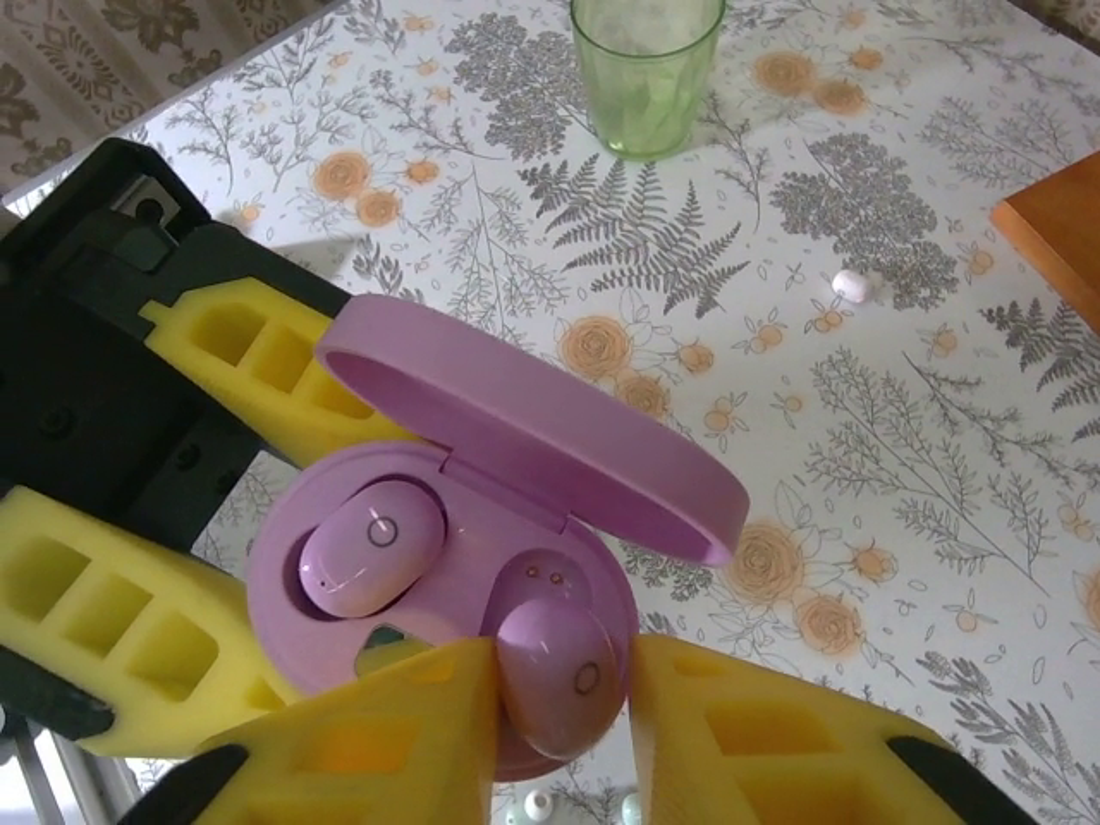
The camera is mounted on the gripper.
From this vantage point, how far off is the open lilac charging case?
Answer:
0.10 meters.
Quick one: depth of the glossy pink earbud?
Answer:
0.08 meters.
